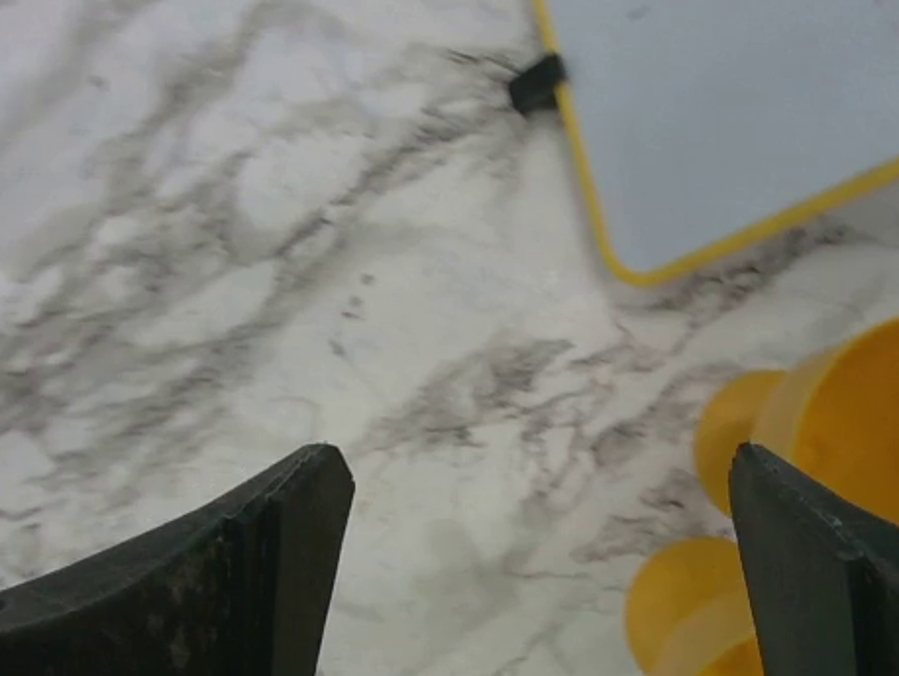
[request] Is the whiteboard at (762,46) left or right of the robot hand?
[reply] Right for the whiteboard at (762,46).
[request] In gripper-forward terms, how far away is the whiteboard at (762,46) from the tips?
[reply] Around 173 millimeters to go.
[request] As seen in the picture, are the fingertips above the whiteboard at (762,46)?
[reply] No.
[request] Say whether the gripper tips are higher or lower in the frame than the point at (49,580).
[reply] The gripper tips are higher in the frame.
